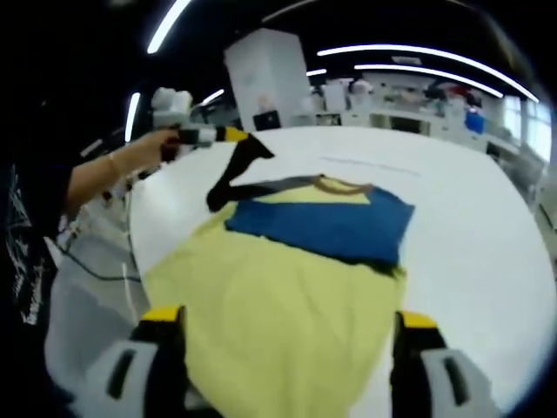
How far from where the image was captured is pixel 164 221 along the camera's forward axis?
43.0 centimetres

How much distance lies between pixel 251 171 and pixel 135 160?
0.386 m

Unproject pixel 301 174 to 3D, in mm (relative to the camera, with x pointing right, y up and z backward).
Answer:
(40, 131, -467)

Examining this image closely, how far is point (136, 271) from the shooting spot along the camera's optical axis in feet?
0.961

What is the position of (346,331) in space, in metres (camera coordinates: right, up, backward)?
(0.059, -0.105, -0.150)

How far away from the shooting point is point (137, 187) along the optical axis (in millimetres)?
862

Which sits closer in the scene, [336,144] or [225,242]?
[225,242]

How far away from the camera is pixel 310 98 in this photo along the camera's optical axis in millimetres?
2125

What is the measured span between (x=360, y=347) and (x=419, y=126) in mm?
3401

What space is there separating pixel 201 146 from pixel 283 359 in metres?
0.342

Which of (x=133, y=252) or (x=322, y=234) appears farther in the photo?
(x=133, y=252)

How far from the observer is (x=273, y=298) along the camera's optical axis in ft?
0.658

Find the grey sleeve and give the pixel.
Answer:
[228,178]

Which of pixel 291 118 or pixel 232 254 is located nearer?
pixel 232 254

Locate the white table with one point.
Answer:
[470, 235]

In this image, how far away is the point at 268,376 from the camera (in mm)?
126

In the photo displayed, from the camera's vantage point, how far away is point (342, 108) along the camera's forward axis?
198.3 cm

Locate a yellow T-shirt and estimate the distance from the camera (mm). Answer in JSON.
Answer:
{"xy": [278, 296], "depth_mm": 201}

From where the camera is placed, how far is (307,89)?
263.0 centimetres

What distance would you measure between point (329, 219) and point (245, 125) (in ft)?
10.501
